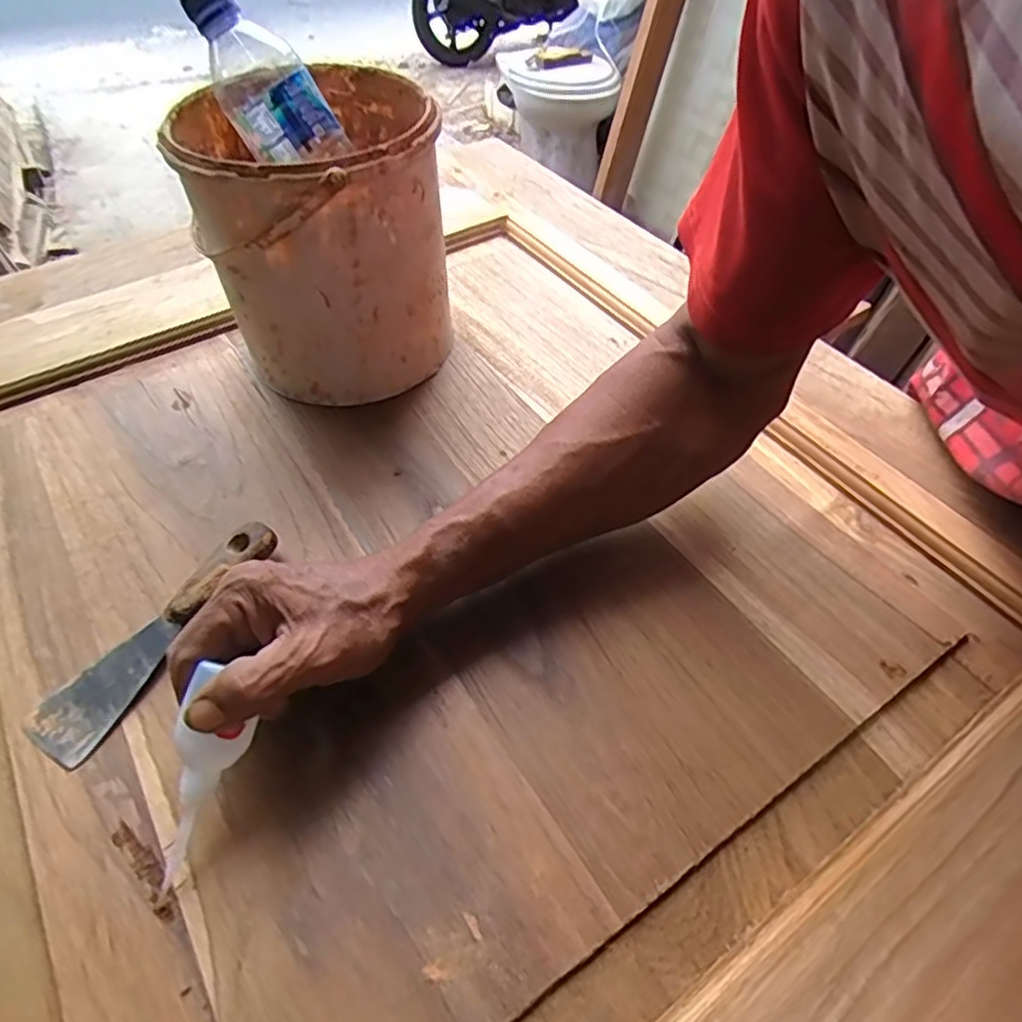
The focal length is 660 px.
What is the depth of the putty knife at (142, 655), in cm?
39.1
